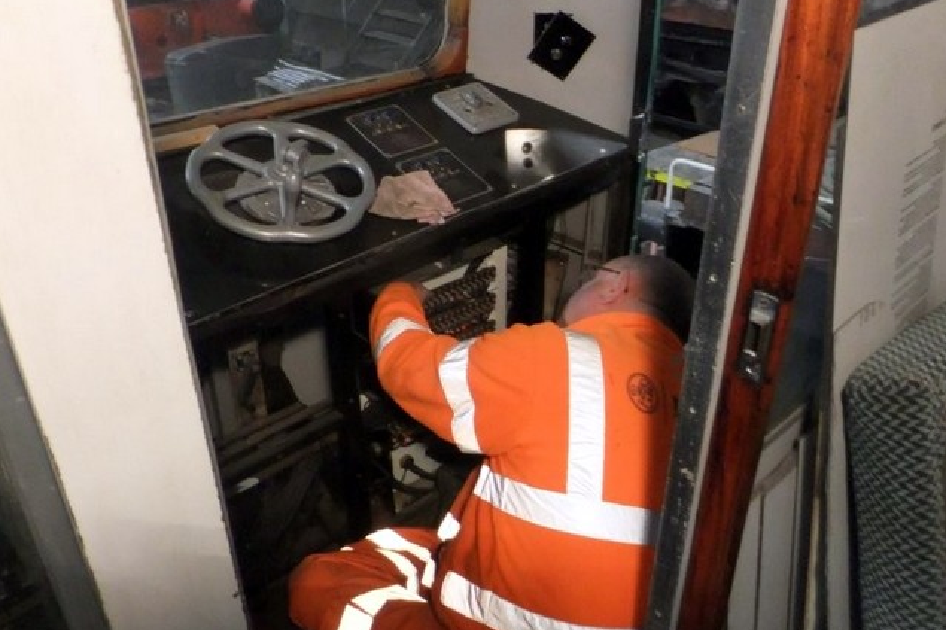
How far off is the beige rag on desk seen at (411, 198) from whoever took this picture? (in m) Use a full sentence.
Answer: The beige rag on desk seen at (411, 198) sits 2.103 m from the camera.
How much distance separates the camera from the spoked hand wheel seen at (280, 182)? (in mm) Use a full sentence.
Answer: From where the picture was taken, the spoked hand wheel seen at (280, 182) is about 2046 mm away.
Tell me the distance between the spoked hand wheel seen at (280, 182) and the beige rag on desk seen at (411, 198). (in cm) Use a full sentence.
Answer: Going straight from the spoked hand wheel seen at (280, 182) to the beige rag on desk seen at (411, 198) covers 27.1 cm.
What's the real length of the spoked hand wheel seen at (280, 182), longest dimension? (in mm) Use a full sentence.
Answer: The true length of the spoked hand wheel seen at (280, 182), not its pixel size, is 385 mm.
